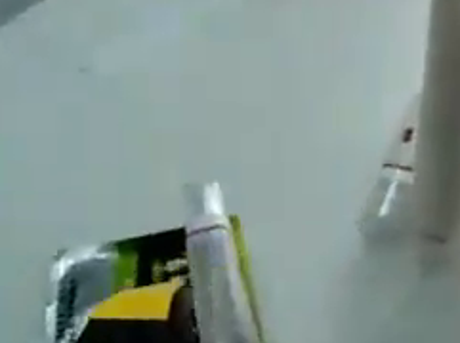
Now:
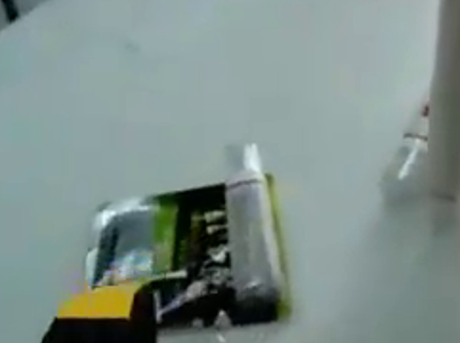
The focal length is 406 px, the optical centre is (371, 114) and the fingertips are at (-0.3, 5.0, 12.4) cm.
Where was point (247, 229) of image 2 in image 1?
[211, 281]
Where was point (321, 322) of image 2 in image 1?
out of view
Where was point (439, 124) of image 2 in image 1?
[429, 154]
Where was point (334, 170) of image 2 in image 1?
[306, 207]
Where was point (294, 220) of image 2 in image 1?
[264, 267]
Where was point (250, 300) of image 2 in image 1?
out of view
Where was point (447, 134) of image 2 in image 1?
[438, 166]
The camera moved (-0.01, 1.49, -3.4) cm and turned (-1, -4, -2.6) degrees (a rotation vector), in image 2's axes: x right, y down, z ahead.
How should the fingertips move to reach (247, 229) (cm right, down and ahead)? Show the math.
Match in image 1: (211, 281)
Lens distortion: too large to triangulate
Estimated depth ≈ 23.2 cm
Right of the camera ≈ -7.6 cm
Down from the camera ≈ 7.0 cm
From the fingertips = (right, down, depth) - fingertips = (-7.6, 7.0, 23.2) - (-0.3, 5.0, 12.4) = (-7.3, 2.0, 10.8) cm
Is that point where the fingertips would close? no
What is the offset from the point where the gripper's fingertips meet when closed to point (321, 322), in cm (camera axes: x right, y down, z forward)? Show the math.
Match in image 1: out of view, so can't triangulate
Estimated depth ≈ 21.4 cm
Right of the camera ≈ -2.9 cm
Down from the camera ≈ 12.2 cm
From the fingertips = (right, down, depth) - fingertips = (-2.9, 12.2, 21.4) - (-0.3, 5.0, 12.4) = (-2.6, 7.2, 9.0) cm
Is that point where the fingertips would close? no
